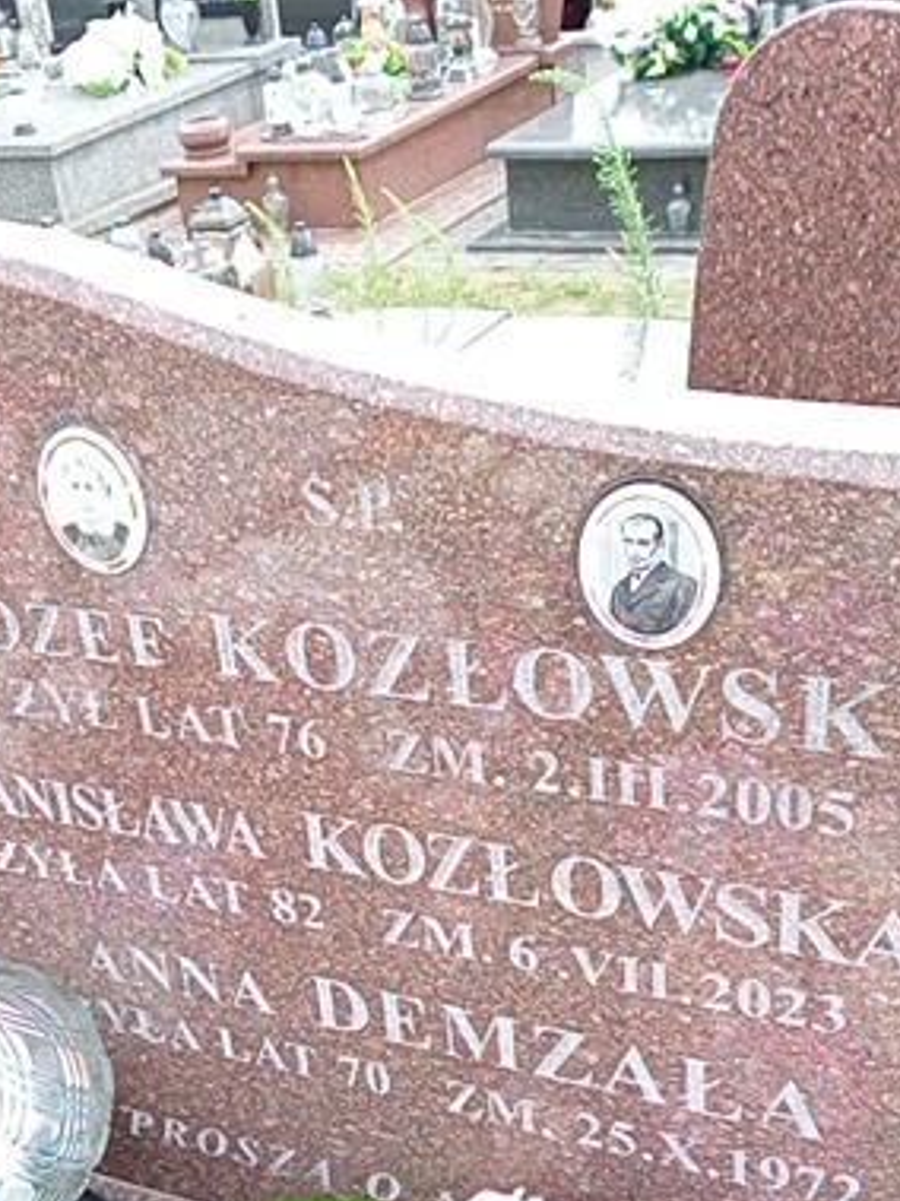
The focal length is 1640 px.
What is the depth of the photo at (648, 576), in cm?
89.6
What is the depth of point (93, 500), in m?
1.032
